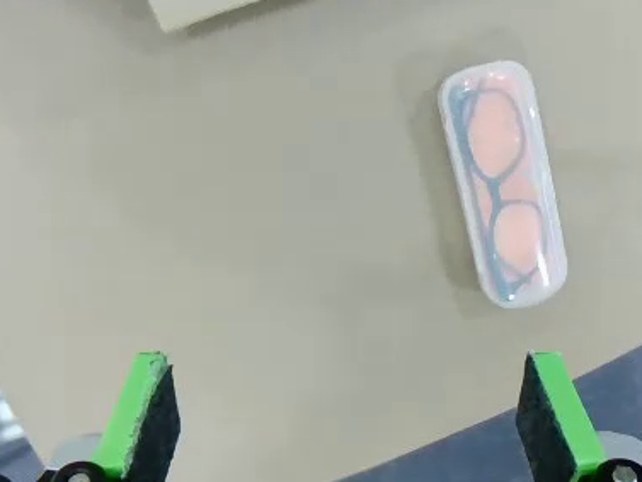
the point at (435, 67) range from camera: 14.9 in.
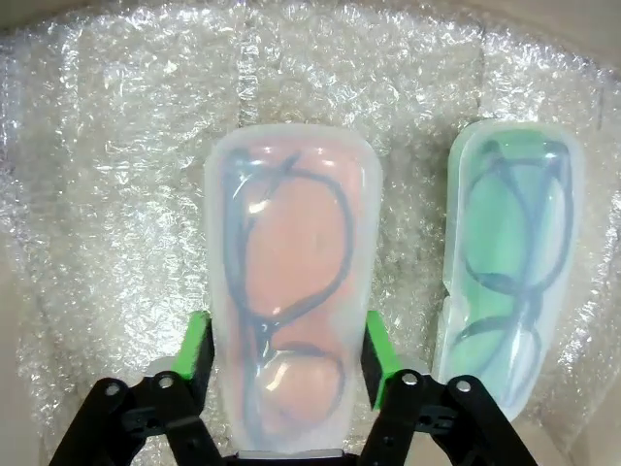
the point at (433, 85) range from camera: 4.8 in.
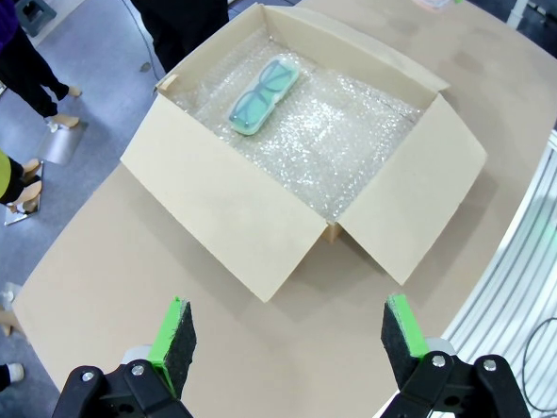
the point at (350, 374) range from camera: 16.9 in.
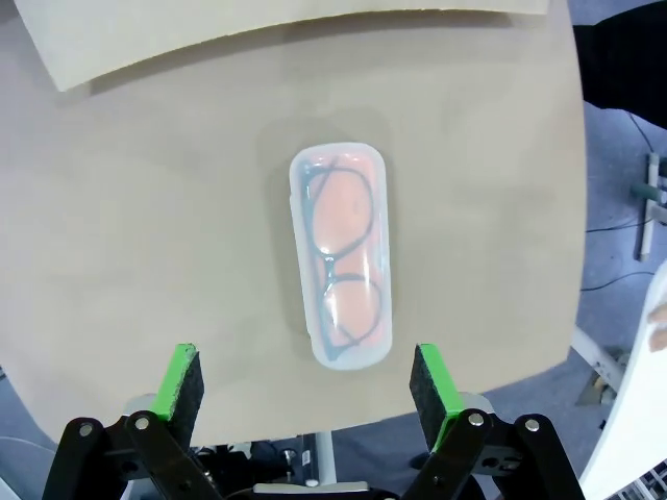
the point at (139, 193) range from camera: 9.5 in.
